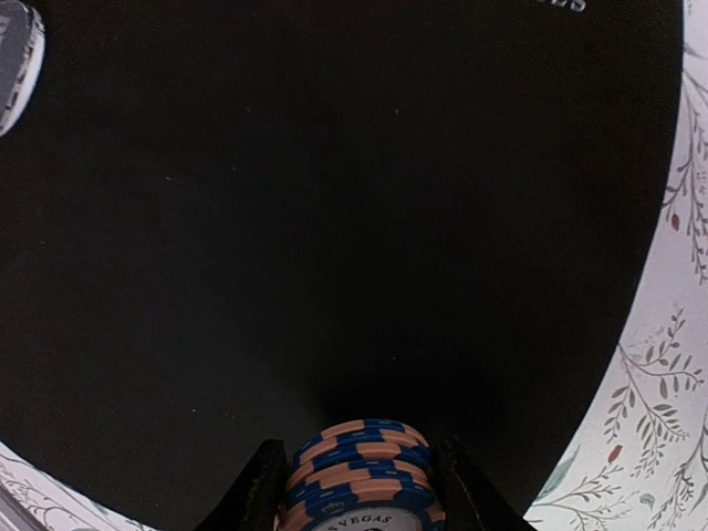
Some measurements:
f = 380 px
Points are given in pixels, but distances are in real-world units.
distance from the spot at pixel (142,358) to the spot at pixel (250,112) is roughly 86 mm
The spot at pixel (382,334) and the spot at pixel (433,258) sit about 26 mm from each other.
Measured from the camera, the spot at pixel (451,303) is 104 mm away.
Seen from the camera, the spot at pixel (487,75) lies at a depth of 91 mm.
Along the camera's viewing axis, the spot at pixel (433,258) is 102 mm out.
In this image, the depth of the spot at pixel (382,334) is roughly 106 mm.
